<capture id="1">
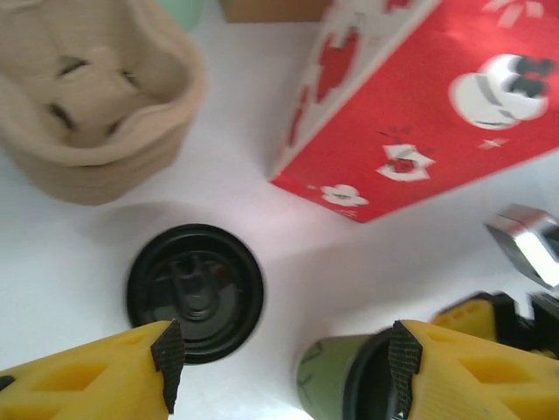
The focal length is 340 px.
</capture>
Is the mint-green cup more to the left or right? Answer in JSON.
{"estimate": "left"}
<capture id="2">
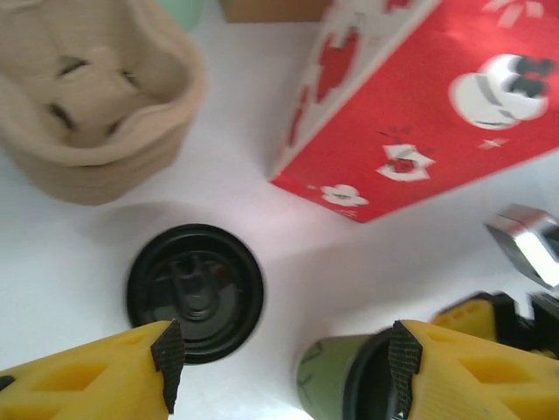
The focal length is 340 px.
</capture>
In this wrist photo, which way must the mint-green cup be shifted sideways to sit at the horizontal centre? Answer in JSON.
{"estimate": "right"}
